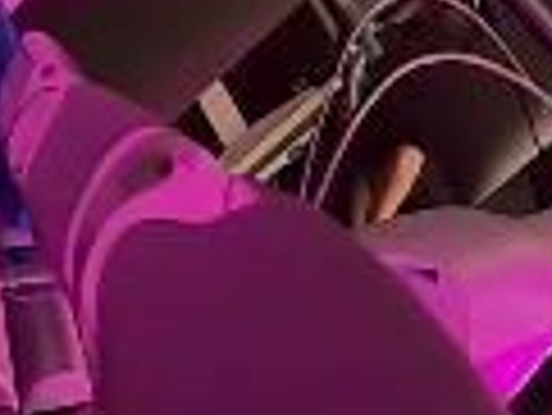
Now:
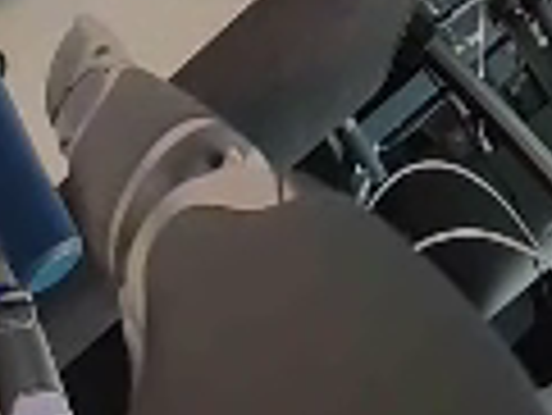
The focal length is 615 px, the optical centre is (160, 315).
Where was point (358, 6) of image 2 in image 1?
out of view
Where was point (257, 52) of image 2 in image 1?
out of view
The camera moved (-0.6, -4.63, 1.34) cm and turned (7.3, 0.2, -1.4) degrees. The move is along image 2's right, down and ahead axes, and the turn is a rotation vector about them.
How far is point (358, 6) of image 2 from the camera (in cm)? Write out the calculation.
Match in image 1: out of view, so can't triangulate
Estimated depth ≈ 32.9 cm
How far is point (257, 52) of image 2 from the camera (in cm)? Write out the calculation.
Match in image 1: out of view, so can't triangulate
Estimated depth ≈ 28.3 cm
